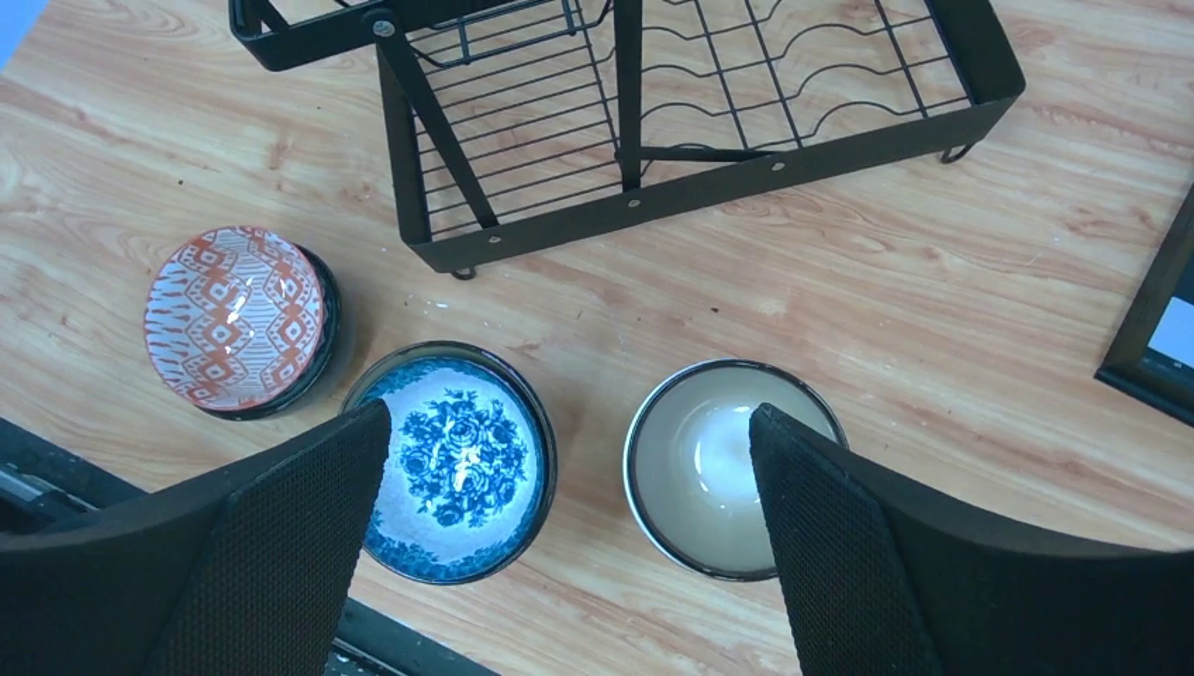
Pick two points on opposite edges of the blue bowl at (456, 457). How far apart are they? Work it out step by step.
True size ≈ 12.7 cm
Opposite edges: (435, 341), (474, 580)
Size in pixels = √((474 - 435)² + (580 - 341)²) = 242 px
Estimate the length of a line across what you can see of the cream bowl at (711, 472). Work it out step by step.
True size ≈ 11.4 cm
Opposite edges: (673, 559), (774, 366)
Size in pixels = √((774 - 673)² + (559 - 366)²) = 218 px
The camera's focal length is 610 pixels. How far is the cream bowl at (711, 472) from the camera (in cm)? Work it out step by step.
Distance from the camera = focal length × true size / size in pixels = 610 × 11.4 / 218 = 31.9 cm
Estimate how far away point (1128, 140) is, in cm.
42.6
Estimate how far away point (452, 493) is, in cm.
36.6
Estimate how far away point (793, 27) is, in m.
0.482
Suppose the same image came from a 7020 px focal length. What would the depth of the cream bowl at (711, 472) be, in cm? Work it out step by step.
Distance from the camera = focal length × true size / size in pixels = 7020 × 11.4 / 218 = 367.1 cm
